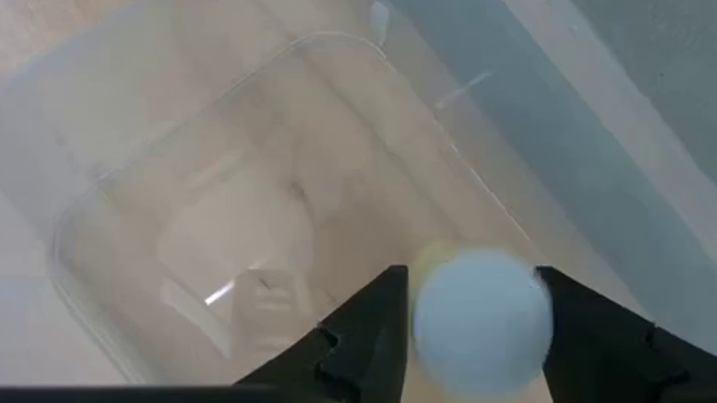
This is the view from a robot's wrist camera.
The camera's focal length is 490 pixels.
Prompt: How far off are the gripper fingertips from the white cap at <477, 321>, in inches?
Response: 0.8 inches

